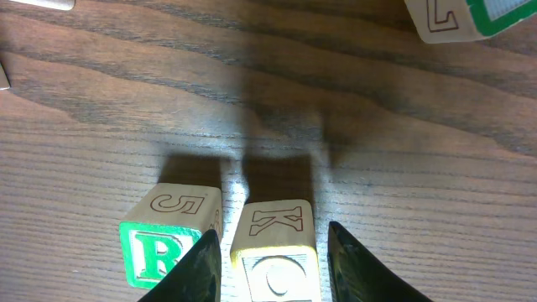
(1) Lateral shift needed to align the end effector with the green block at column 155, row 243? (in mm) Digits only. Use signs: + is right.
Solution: -39
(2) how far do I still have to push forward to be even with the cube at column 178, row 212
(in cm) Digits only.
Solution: 0.9
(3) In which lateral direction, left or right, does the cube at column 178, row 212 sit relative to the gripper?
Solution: left
